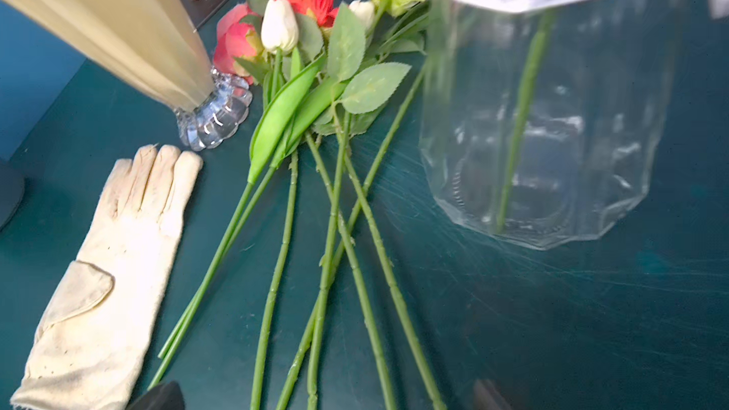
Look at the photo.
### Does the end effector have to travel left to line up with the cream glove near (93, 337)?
Yes

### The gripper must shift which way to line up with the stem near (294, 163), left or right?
Left

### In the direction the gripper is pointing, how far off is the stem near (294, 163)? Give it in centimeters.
22 centimeters

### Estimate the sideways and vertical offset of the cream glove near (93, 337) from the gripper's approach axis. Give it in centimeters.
20 centimeters to the left, 14 centimeters down

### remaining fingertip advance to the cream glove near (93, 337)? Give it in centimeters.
16 centimeters

